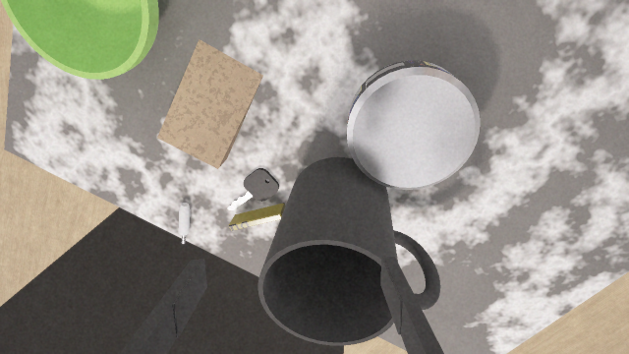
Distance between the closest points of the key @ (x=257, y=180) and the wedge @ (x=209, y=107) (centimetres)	2.2cm
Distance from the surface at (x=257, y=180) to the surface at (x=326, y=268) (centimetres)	9.3cm
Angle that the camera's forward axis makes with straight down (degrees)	28°
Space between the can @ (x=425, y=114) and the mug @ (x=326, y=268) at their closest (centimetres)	0.4cm
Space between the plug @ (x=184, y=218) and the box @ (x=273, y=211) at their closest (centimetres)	4.2cm
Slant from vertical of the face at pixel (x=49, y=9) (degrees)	37°
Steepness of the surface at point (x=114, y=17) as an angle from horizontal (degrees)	0°
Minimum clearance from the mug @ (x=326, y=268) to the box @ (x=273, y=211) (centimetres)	0.5cm
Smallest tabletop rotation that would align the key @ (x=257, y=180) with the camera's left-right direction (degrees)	40°
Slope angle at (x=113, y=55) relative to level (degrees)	50°
